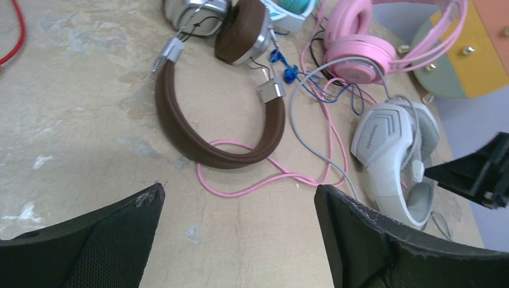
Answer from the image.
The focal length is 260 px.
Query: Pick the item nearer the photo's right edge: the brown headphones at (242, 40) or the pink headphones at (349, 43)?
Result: the pink headphones
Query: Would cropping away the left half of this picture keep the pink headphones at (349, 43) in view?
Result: yes
